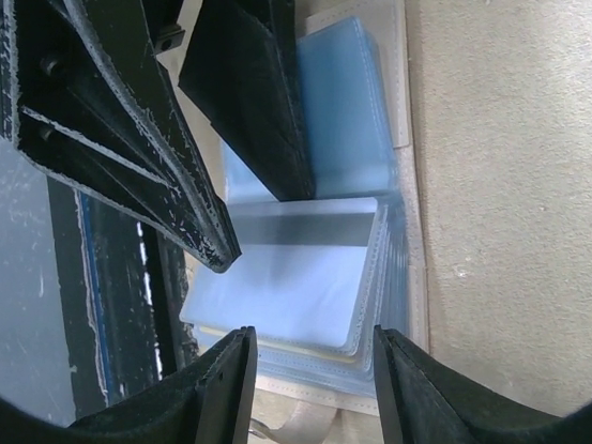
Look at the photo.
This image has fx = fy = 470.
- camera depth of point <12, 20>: 4.8 inches
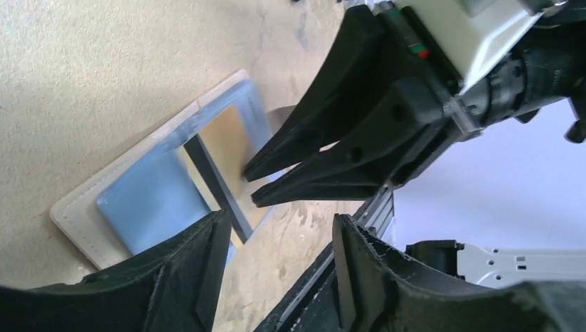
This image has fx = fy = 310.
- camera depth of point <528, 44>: 6.3 inches
